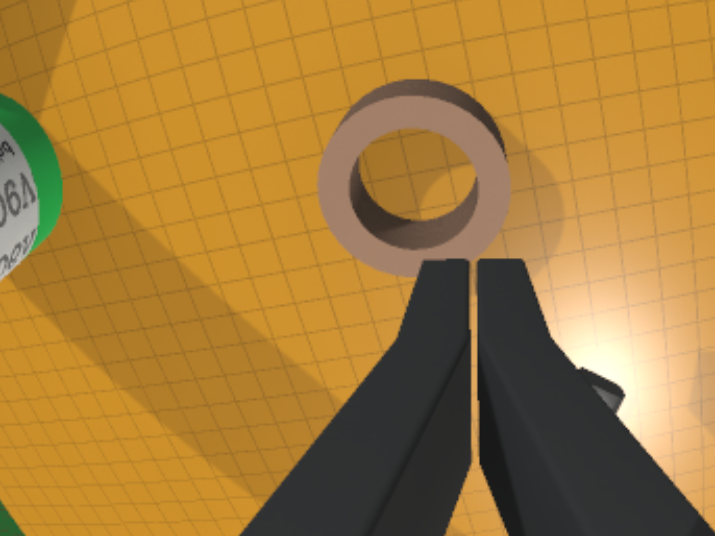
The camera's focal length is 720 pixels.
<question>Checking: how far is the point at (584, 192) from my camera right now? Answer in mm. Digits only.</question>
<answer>189</answer>
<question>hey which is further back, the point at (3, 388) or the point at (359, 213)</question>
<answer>point at (3, 388)</answer>
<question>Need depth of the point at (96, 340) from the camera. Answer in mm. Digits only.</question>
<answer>235</answer>
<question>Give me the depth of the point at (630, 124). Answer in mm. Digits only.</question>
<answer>178</answer>
